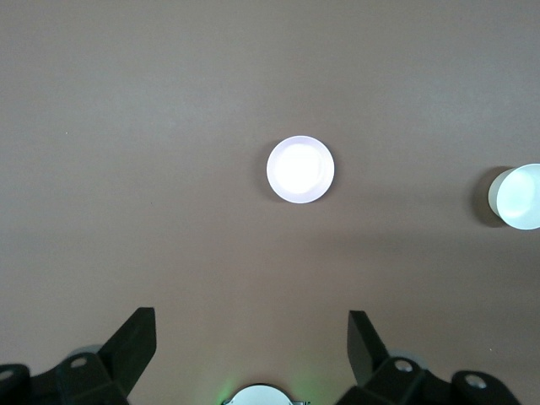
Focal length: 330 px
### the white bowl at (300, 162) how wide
122 millimeters

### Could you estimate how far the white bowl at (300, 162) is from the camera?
616 millimeters

